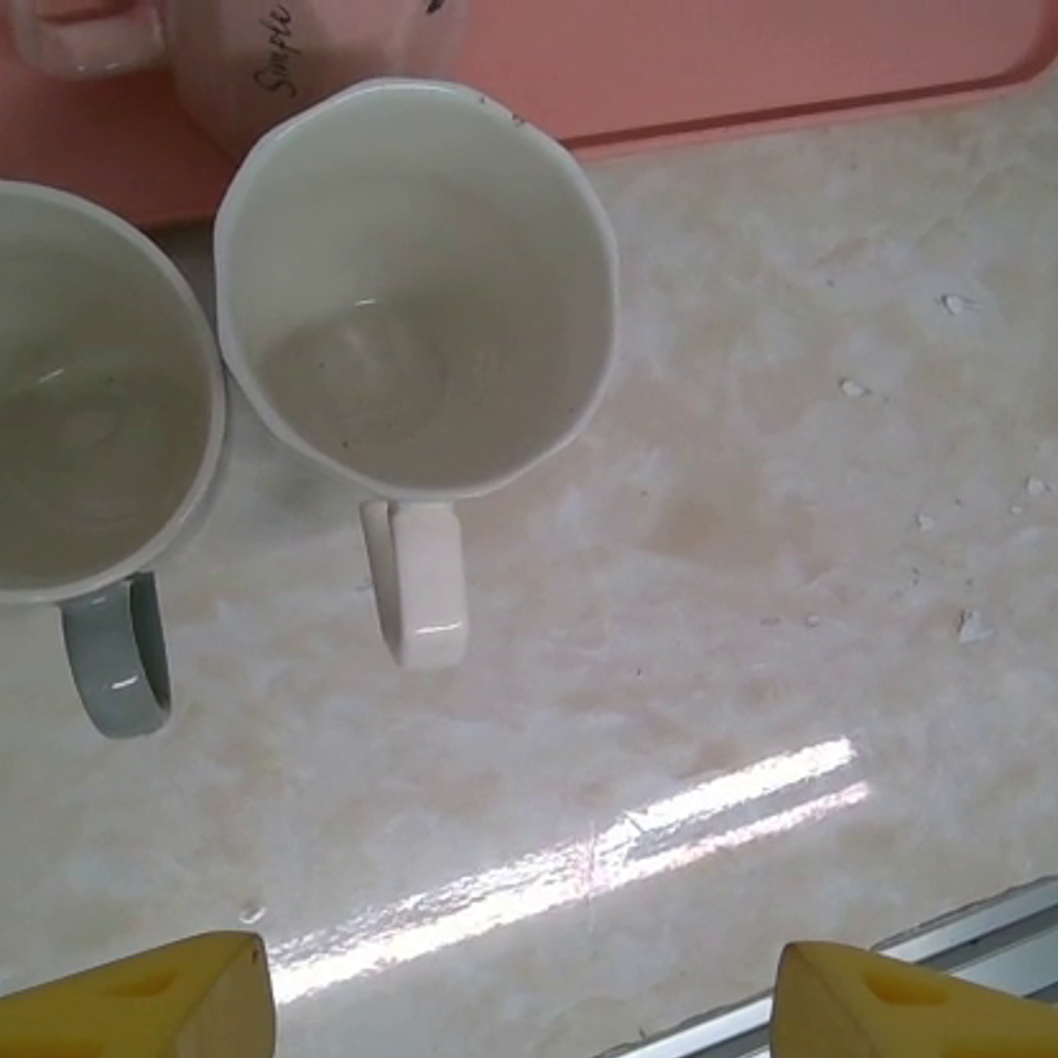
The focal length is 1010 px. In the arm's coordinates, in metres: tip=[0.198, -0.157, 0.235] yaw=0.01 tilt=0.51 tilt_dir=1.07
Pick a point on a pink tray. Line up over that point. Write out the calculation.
Pink tray: at (610, 75)
Going straight down, the gripper lands at: (332, 717)
Offset right in the image ≈ 0.086 m
Offset up in the image ≈ 0.205 m
Image right, in the arm's axes = (cos(yaw), sin(yaw)) = (cos(0.01), sin(0.01)) = (1.000, 0.010)
Image up, in the arm's axes = (-sin(yaw), cos(yaw)) = (-0.010, 1.000)
Move = offset right × image right + offset up × image up = 0.086 × (1.000, 0.010) + 0.205 × (-0.010, 1.000) = (0.084, 0.206) m
Goal = tip + move = (0.198, -0.157) + (0.084, 0.206) = (0.282, 0.049) m
Distance to move = √(0.084² + 0.206²) = 0.222 m
Lined up before the move (within 0.02 m)? 0.222 ≥ 0.02, so no
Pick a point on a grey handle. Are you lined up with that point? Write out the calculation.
Grey handle: at (110, 625)
Going straight down, the gripper lands at: (332, 717)
Offset right in the image ≈ -0.054 m
Offset up in the image ≈ 0.031 m
Image right, in the arm's axes = (cos(yaw), sin(yaw)) = (cos(0.01), sin(0.01)) = (1.000, 0.010)
Image up, in the arm's axes = (-sin(yaw), cos(yaw)) = (-0.010, 1.000)
Move = offset right × image right + offset up × image up = -0.054 × (1.000, 0.010) + 0.031 × (-0.010, 1.000) = (-0.054, 0.030) m
Goal = tip + move = (0.198, -0.157) + (-0.054, 0.030) = (0.144, -0.127) m
Distance to move = √((-0.054)² + 0.030²) = 0.062 m
Lined up (within 0.02 m)? 0.062 ≥ 0.02, so no
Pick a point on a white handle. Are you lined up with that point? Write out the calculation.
White handle: at (416, 549)
Going straight down, the gripper lands at: (332, 717)
Offset right in the image ≈ 0.009 m
Offset up in the image ≈ 0.047 m
Image right, in the arm's axes = (cos(yaw), sin(yaw)) = (cos(0.01), sin(0.01)) = (1.000, 0.010)
Image up, in the arm's axes = (-sin(yaw), cos(yaw)) = (-0.010, 1.000)
Move = offset right × image right + offset up × image up = 0.009 × (1.000, 0.010) + 0.047 × (-0.010, 1.000) = (0.009, 0.047) m
Goal = tip + move = (0.198, -0.157) + (0.009, 0.047) = (0.207, -0.110) m
Distance to move = √(0.009² + 0.047²) = 0.048 m
Lined up (within 0.02 m)? 0.048 ≥ 0.02, so no
